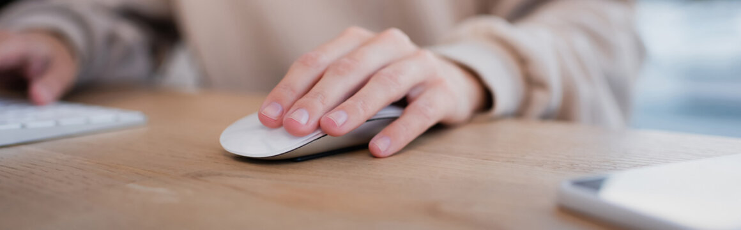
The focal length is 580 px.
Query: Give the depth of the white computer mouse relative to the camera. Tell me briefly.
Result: About 11.4 inches.
